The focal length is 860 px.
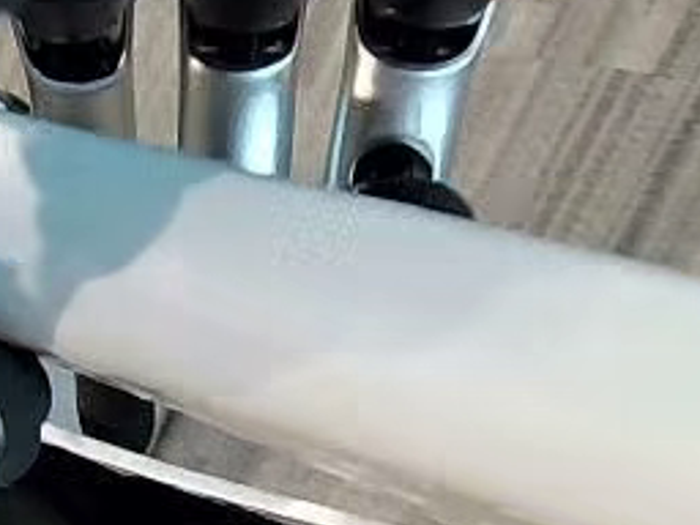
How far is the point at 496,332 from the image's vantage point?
91 millimetres

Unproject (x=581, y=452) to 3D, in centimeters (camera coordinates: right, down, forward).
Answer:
(2.2, 1.9, 8.9)

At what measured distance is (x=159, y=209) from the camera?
9.7cm

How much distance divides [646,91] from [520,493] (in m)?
0.800

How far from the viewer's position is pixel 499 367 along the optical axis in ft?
0.296

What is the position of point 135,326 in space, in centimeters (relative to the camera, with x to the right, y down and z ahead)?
(-2.4, 0.7, 9.5)

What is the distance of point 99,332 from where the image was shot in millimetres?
97

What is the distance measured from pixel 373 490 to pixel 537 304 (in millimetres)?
37

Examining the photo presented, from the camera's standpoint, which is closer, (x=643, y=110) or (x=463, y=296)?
(x=463, y=296)

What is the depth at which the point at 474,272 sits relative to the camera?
0.094m

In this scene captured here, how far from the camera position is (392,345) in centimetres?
9.1

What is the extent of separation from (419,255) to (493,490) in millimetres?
26

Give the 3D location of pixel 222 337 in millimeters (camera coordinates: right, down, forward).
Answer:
(-13, 8, 94)

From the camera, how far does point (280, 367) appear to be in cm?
9.3

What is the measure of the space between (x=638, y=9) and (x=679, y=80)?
2.78 inches

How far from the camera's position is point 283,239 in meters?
0.095

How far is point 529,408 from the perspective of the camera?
0.090 m
